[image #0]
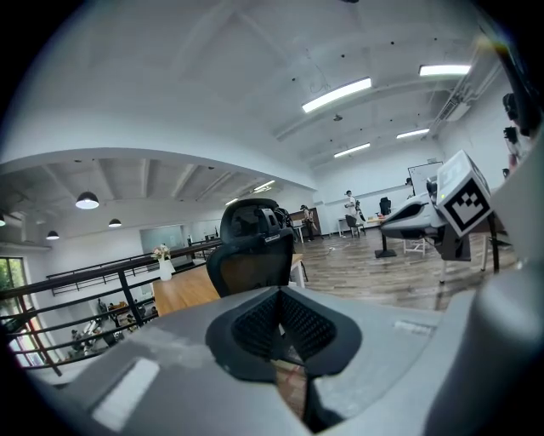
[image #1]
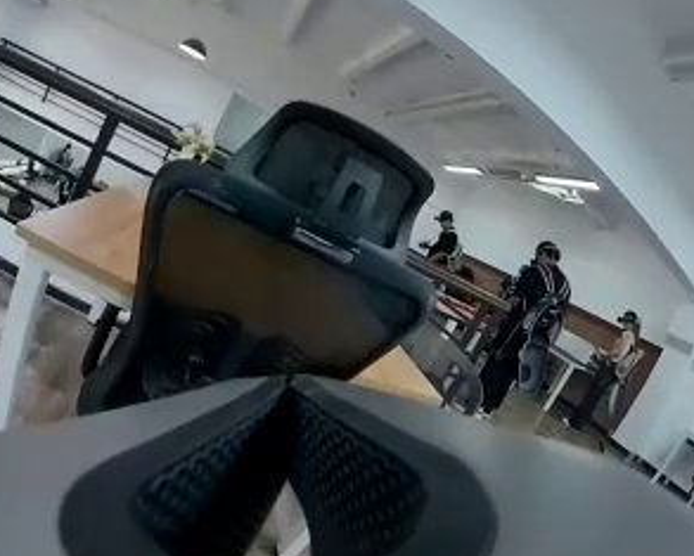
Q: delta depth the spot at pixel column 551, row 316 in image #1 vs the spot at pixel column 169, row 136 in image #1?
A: 54.8 inches
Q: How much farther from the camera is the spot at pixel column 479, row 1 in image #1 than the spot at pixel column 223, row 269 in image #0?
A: 43.2 inches
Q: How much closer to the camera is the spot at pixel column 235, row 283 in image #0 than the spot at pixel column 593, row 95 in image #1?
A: 57.7 inches
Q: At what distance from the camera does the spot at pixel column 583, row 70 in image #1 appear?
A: 71.5 inches
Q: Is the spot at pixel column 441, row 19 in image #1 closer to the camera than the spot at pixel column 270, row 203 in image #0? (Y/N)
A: N
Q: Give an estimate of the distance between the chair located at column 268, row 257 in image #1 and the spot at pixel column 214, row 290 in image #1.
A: 5.0 inches
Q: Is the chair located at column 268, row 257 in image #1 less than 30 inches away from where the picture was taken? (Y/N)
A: Y
